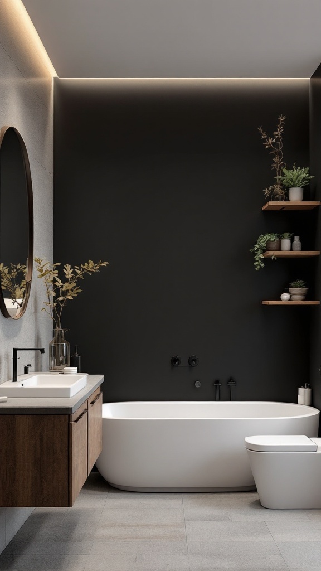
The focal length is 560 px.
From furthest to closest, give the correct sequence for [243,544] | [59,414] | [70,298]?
[70,298]
[243,544]
[59,414]

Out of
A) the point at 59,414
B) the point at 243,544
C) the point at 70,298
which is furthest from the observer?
the point at 70,298

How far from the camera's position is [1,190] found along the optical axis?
3174 millimetres

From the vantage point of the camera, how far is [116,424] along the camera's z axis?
4059 millimetres

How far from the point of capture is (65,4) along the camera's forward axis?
3.52 m

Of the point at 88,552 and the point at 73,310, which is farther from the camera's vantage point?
the point at 73,310

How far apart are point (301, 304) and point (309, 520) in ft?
5.29

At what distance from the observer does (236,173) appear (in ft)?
15.7

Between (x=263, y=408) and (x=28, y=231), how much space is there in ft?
7.78

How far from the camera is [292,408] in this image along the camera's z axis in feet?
14.8

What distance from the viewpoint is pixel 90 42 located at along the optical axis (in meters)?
4.04

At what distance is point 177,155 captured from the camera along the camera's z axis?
15.7 feet

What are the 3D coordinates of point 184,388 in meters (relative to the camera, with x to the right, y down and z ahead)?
(0.20, 0.87, 4.72)

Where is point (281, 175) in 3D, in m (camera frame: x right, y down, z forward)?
(1.03, -0.93, 4.75)

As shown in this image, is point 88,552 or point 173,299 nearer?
point 88,552

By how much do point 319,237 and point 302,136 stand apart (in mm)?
939

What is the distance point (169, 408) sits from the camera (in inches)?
183

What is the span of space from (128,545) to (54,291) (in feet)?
7.16

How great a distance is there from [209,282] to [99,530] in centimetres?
219

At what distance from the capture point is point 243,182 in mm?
4777

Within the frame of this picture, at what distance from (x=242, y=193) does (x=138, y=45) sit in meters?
1.47

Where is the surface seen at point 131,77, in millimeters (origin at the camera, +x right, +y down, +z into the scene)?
(-240, -1738, 4691)

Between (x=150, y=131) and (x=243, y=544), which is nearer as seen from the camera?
(x=243, y=544)
